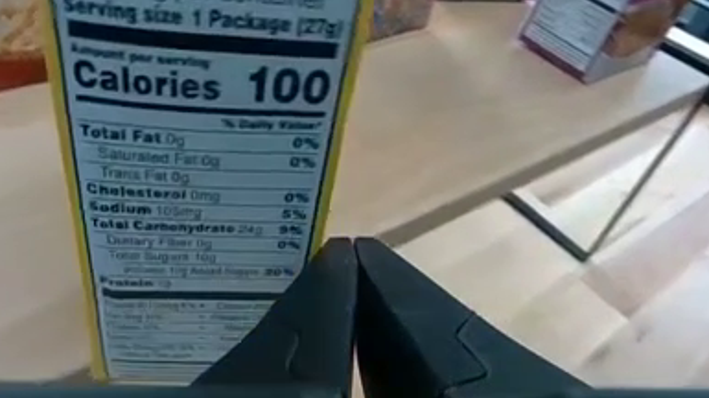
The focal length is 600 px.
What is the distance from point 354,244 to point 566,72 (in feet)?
0.76

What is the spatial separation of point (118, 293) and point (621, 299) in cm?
37.7

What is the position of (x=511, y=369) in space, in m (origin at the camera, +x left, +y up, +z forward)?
(-0.016, -0.017, 0.064)

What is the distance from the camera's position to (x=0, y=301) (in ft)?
0.44

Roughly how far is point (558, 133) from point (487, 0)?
12.4 cm

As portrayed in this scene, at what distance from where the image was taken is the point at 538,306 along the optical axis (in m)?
0.39

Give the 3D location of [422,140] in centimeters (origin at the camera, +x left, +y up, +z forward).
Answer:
(-2.5, 2.2, 22.7)

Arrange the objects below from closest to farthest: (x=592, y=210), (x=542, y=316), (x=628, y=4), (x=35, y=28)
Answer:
(x=35, y=28)
(x=628, y=4)
(x=542, y=316)
(x=592, y=210)

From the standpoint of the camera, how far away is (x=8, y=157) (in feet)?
0.55

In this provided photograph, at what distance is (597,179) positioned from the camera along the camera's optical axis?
512 mm

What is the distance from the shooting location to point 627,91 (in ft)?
0.98

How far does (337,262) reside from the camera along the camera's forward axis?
0.09 m

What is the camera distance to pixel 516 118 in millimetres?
256

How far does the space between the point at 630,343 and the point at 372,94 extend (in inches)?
9.88

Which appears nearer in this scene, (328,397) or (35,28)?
(328,397)

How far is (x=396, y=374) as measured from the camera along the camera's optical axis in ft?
0.25

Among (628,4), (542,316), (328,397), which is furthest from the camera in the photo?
(542,316)

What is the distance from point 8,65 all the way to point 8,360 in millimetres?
103

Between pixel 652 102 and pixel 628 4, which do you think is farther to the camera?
pixel 652 102

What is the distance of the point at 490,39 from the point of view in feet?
1.01

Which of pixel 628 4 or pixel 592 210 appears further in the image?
pixel 592 210

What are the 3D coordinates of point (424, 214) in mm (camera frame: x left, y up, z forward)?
(-22, -5, 198)

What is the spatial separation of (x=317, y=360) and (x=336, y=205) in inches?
4.98
